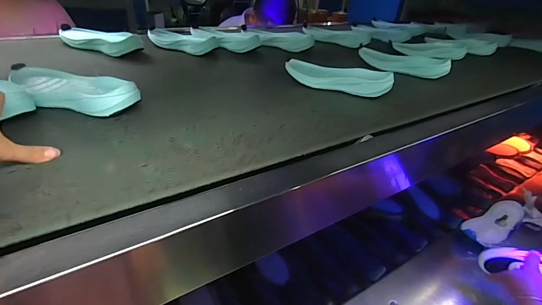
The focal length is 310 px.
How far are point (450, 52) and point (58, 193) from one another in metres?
1.012

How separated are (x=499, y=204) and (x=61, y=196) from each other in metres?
1.165

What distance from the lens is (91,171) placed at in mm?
355

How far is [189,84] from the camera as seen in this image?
59.2 cm

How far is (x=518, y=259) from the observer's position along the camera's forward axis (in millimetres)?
617

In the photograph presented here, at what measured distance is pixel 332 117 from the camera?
0.524 meters

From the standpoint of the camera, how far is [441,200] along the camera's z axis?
3.526ft

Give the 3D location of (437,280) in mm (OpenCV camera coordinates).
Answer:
(420, 323, 768)

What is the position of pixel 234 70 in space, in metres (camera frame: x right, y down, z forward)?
(-0.081, -0.183, 0.685)

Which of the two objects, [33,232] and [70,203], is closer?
[33,232]

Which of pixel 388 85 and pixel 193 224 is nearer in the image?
pixel 193 224

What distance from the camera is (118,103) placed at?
0.451 meters

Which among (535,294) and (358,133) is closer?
(358,133)

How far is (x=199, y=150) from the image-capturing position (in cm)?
40.7

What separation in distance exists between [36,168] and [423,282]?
2.668 ft

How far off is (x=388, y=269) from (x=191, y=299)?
525 millimetres

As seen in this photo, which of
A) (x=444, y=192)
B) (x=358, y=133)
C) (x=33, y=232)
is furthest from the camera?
(x=444, y=192)

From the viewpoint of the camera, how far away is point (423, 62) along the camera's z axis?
800mm

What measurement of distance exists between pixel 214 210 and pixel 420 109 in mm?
474

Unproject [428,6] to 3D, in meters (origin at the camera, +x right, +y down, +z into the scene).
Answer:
(0.871, -0.813, 1.704)

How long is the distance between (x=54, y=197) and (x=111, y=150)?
97mm

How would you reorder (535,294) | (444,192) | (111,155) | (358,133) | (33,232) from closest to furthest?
(33,232) → (111,155) → (358,133) → (535,294) → (444,192)

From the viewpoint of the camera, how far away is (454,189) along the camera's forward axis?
104.7cm
